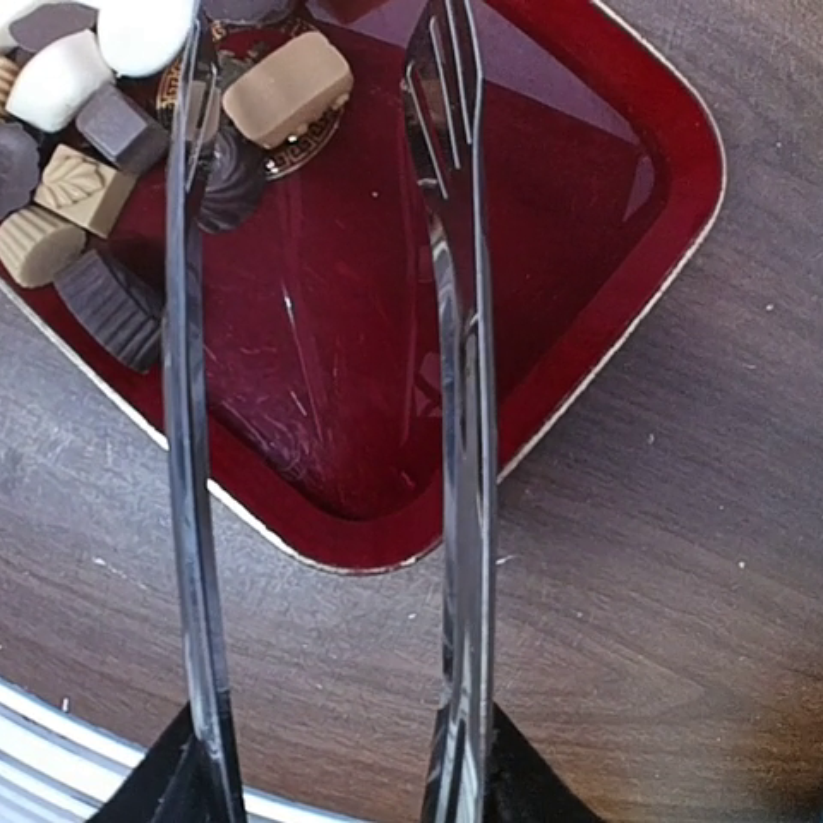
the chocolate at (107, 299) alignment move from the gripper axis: Left 5.8 centimetres and up 5.7 centimetres.
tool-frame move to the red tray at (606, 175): Right 7.7 centimetres, up 8.9 centimetres and forward 9.7 centimetres.
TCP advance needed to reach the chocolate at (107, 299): 7.3 centimetres.
